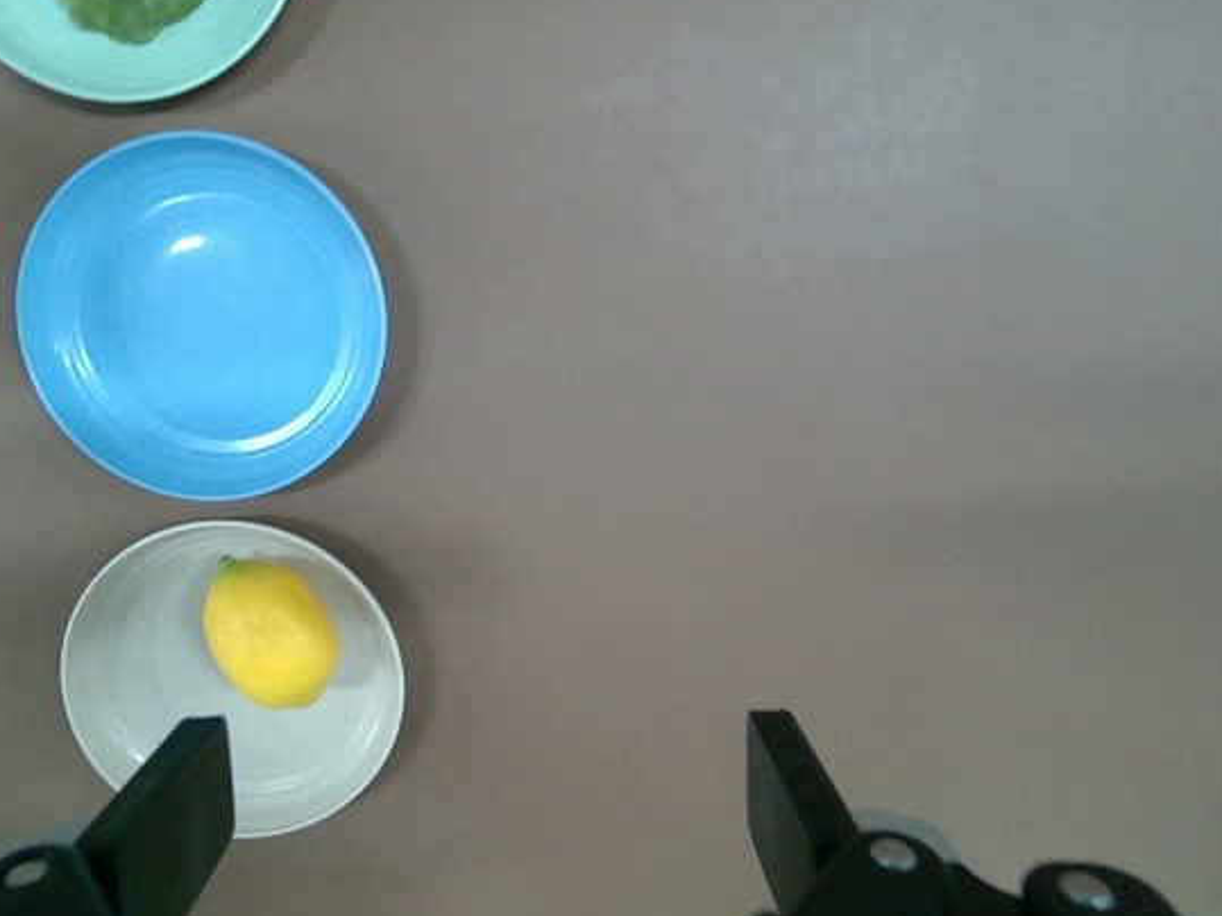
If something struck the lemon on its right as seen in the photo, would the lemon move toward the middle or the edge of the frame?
The edge

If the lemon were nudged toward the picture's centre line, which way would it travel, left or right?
Right

